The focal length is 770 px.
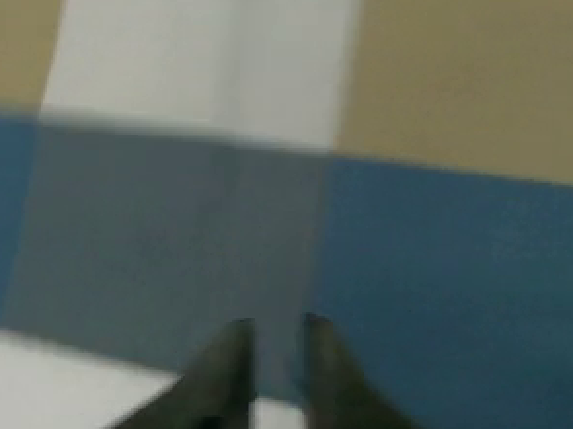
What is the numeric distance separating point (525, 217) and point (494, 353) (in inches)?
1.82

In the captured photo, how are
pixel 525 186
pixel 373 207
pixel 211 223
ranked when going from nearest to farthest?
pixel 525 186 → pixel 373 207 → pixel 211 223

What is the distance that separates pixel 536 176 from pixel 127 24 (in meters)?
0.176

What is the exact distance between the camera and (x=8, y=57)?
0.347 meters

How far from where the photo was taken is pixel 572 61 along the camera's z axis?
0.825ft

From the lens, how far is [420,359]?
26.1 centimetres

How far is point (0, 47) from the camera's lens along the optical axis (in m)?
0.350

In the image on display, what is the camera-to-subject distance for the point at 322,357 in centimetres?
12.2

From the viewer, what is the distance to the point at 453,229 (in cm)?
26.1

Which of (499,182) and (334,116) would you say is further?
(334,116)

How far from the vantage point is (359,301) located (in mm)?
272

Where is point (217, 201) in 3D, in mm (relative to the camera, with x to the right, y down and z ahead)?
(-26, -5, 295)

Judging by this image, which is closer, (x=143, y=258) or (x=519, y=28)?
(x=519, y=28)

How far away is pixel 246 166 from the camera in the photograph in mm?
293

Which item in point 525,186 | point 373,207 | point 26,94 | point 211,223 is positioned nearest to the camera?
point 525,186

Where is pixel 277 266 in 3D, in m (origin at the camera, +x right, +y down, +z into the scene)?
(-0.003, 0.019, 0.286)

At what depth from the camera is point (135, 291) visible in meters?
0.308

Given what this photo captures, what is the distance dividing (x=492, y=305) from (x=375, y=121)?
76 millimetres

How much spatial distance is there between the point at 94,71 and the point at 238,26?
68mm

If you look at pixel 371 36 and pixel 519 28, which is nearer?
pixel 519 28

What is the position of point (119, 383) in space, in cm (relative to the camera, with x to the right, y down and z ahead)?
(-6.7, 6.8, 31.0)

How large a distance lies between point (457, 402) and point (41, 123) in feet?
0.679

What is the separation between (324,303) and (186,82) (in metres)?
0.103
